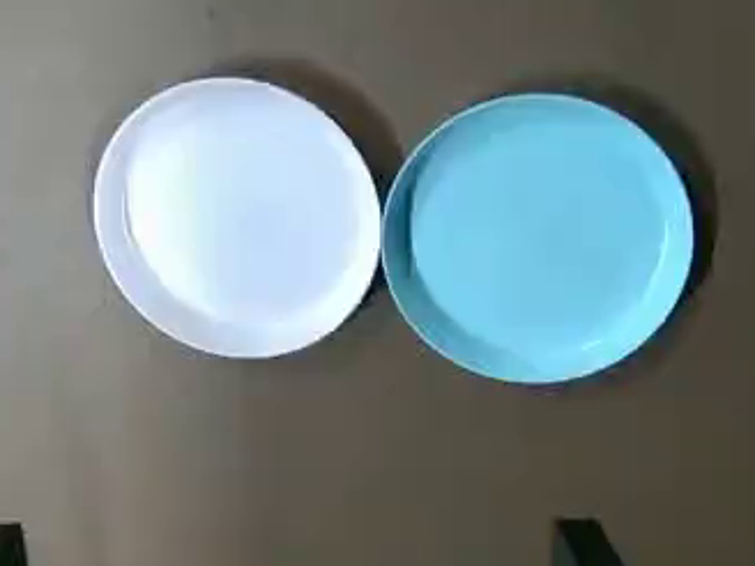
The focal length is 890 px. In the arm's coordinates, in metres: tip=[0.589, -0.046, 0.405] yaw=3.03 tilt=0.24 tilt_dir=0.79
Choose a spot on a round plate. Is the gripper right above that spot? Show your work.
Round plate: pixel (539, 240)
Spot straight below the gripper: (432, 109)
Gap right in the image ~ 0.067 m
Gap up in the image ~ -0.079 m
Image right, in the arm's axes = (cos(yaw), sin(yaw)) = (cos(3.03), sin(3.03)) = (-0.994, 0.111)
Image up, in the arm's axes = (-sin(yaw), cos(yaw)) = (-0.111, -0.994)
Move = gap right * image right + gap up * image up = 0.067 * (-0.994, 0.111) + (-0.079) * (-0.111, -0.994) = (-0.058, 0.086) m
New position = tip + move = (0.589, -0.046) + (-0.058, 0.086) = (0.531, 0.040) m
Distance to move = sqrt((-0.058)**2 + 0.086**2) = 0.104 m
Lined up (within 0.02 m)? 0.104 >= 0.02, so no
